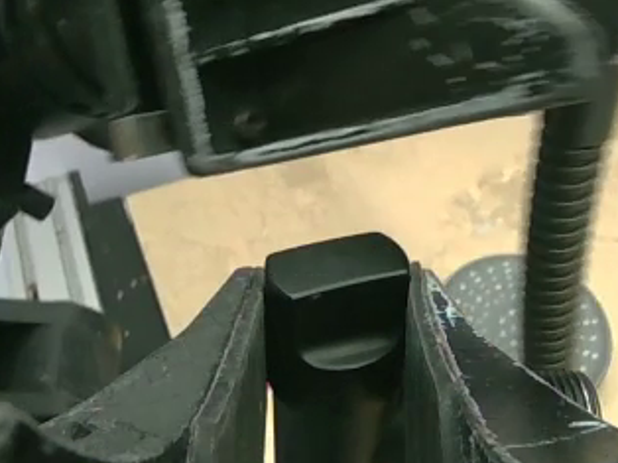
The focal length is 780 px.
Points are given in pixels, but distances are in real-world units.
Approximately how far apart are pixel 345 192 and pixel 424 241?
0.084 m

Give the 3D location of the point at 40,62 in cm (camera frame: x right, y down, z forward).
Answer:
(-7.2, -4.6, 20.9)

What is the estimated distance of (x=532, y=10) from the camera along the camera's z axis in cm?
11.8

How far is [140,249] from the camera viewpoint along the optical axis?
61.6cm

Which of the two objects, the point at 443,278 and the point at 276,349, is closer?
the point at 276,349

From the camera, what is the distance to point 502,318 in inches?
20.07

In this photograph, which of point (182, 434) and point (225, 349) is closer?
point (182, 434)

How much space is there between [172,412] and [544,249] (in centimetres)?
8.9

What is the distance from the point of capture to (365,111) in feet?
0.475

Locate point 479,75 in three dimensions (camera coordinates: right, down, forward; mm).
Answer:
(28, -26, 127)

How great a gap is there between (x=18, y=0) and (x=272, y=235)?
16.45 inches

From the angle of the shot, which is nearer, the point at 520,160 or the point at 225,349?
the point at 225,349

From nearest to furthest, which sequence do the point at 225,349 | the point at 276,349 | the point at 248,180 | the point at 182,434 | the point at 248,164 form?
the point at 182,434
the point at 225,349
the point at 276,349
the point at 248,164
the point at 248,180

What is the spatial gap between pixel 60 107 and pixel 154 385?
0.505 feet

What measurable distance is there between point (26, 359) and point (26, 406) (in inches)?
1.04

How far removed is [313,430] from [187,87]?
71 mm

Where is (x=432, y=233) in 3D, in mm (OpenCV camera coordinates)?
(97, 1, 608)

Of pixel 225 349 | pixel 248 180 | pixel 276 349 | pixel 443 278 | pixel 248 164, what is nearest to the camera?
pixel 225 349

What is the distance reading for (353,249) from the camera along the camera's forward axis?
0.450 feet

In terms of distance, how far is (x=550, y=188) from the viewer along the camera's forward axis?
5.49 inches

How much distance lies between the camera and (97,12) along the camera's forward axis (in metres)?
0.164

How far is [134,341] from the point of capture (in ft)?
1.816

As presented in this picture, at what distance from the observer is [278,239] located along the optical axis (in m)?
0.613
